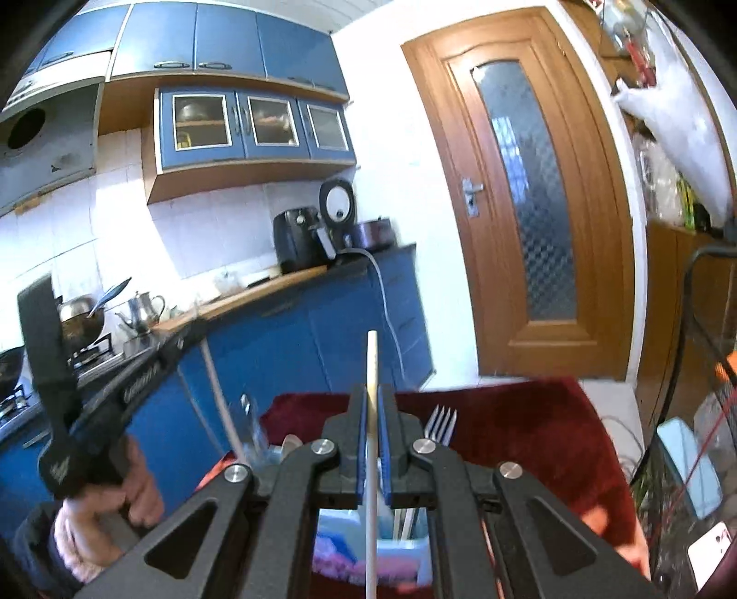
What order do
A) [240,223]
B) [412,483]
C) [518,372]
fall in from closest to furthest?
[412,483] → [240,223] → [518,372]

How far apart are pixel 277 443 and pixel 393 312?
987mm

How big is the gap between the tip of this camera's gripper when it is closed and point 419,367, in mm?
1466

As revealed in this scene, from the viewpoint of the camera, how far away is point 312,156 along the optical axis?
1.188 metres

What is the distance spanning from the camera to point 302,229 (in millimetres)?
1142

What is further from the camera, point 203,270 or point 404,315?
point 404,315

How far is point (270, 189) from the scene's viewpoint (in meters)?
1.342

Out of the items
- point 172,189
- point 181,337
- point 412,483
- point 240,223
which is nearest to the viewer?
point 412,483

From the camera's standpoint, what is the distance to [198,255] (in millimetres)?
1069

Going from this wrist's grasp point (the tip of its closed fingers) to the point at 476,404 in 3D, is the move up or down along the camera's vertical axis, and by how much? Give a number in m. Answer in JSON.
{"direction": "down", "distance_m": 0.094}

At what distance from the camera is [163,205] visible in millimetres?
913

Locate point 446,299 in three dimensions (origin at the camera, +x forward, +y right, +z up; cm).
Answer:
(148.0, 41.1, 10.9)

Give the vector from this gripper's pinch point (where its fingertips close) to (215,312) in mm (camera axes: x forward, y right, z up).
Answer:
(545, -411, 57)

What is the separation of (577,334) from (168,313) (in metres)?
1.809

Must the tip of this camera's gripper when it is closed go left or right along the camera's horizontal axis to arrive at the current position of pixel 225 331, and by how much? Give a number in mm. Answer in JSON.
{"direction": "left", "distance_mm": 398}

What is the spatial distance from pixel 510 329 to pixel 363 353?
0.747 metres

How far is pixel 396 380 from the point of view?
1365 millimetres

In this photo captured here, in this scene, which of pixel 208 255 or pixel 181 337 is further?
pixel 208 255

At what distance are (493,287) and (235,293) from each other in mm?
1140

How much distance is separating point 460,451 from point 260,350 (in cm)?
65.7

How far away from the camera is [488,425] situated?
1.137 ft

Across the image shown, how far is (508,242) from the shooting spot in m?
1.150

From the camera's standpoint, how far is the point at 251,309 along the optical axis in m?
0.774

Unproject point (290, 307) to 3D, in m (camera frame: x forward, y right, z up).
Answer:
(0.886, -0.253, 0.042)

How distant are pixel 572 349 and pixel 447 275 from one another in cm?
76.0

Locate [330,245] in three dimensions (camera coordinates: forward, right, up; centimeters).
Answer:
(115.1, -16.2, 31.3)

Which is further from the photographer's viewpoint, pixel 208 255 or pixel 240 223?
pixel 240 223
